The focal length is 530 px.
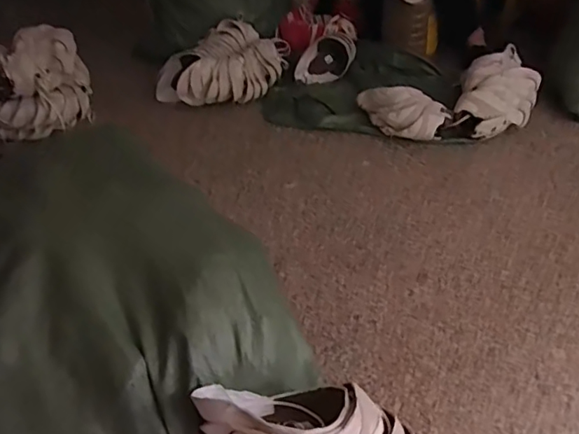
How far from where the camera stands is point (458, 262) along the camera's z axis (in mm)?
1135

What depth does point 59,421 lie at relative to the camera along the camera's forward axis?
2.221 feet

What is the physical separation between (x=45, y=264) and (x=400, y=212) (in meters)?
0.81

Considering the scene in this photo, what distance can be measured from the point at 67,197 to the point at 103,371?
0.29m

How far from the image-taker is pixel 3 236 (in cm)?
77.9

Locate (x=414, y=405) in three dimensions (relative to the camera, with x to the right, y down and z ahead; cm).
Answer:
(21.0, 31.6, 88.4)

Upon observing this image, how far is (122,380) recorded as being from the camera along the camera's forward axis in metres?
0.70

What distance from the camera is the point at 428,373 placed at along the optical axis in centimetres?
92.9

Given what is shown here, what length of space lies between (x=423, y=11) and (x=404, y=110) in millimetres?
506

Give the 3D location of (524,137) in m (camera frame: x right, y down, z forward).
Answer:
(0.672, -0.228, 1.513)

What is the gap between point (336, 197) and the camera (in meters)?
1.32

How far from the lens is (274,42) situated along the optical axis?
1807 mm

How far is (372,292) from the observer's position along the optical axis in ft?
3.55

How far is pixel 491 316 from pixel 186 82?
1070 mm

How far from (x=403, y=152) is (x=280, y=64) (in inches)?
22.66

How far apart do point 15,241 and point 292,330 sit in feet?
1.47

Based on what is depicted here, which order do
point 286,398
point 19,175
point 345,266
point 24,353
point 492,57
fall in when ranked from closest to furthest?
point 24,353 → point 286,398 → point 19,175 → point 345,266 → point 492,57

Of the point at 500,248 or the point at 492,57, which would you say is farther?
the point at 492,57

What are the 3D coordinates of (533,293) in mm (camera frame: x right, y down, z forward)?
(488, 153, 1057)

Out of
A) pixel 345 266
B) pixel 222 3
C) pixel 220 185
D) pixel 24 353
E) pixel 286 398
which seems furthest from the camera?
pixel 222 3

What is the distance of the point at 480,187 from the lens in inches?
52.66

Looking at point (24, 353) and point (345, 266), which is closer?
point (24, 353)

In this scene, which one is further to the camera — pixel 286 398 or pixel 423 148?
pixel 423 148
